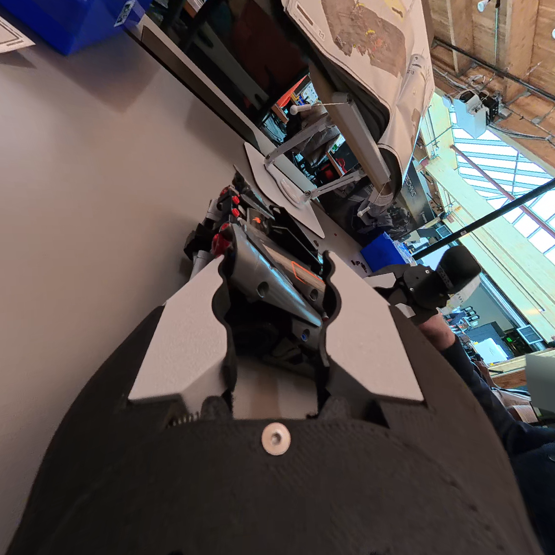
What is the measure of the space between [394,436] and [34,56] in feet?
1.041

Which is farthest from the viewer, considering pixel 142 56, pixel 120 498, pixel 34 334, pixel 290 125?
pixel 290 125

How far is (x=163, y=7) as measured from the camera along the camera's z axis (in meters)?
1.413

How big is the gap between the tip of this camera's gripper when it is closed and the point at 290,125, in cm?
294.7

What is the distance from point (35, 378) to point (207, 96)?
20.89 inches

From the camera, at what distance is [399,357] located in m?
0.071

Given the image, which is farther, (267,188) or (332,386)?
(267,188)

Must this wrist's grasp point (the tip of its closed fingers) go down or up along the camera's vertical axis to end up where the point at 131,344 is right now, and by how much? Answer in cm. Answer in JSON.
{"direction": "down", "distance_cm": 3.7}

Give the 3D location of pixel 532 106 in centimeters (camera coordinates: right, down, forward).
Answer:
(392.0, -263.5, 358.2)

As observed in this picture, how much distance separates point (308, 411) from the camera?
200mm

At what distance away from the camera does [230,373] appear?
7.3cm

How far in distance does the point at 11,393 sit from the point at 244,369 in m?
0.115

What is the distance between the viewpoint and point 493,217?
1.499 m

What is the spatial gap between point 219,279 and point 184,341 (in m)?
0.036

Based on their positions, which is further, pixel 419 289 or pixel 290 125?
pixel 290 125

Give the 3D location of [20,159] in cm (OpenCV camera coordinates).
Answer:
(-14.4, -6.6, 13.1)

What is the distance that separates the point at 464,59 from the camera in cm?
416.6

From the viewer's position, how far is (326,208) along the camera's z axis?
741 millimetres

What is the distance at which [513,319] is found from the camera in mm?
4942

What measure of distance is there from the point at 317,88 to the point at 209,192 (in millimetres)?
215

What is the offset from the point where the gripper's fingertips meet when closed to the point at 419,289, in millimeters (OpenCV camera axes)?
(218, 33, 206)

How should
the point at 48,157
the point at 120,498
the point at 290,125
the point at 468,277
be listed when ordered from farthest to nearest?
1. the point at 290,125
2. the point at 468,277
3. the point at 48,157
4. the point at 120,498

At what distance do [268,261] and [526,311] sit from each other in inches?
276.09

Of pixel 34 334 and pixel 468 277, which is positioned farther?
pixel 468 277

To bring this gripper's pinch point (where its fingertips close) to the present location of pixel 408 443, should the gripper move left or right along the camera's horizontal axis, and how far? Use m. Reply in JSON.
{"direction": "right", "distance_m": 0.027}

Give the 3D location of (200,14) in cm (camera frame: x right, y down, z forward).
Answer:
(-29.8, -101.2, 89.8)

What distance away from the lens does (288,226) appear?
7.22 inches
